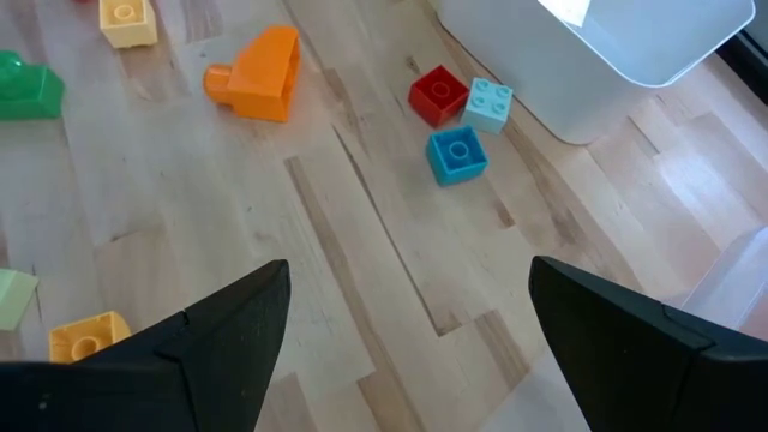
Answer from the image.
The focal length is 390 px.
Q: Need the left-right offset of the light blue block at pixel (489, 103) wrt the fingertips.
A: 68 millimetres to the right
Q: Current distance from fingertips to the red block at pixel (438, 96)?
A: ~207 millimetres
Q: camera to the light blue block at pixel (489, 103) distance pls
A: ~289 millimetres
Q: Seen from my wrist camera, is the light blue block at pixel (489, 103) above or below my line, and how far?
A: 31 millimetres up
